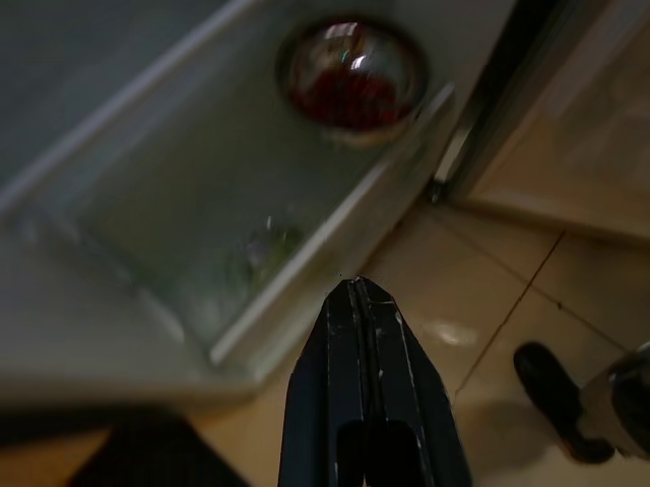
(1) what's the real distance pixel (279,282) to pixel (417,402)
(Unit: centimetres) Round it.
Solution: I'd say 38cm.
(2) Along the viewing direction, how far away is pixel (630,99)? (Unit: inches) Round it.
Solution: Roughly 19in from the viewpoint.
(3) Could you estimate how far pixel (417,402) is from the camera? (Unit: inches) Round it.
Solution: Estimated at 3in.
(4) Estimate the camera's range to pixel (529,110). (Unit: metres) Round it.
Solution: Around 0.52m.
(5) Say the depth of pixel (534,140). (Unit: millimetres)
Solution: Somewhere near 586mm.
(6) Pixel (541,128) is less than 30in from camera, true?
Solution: Yes.
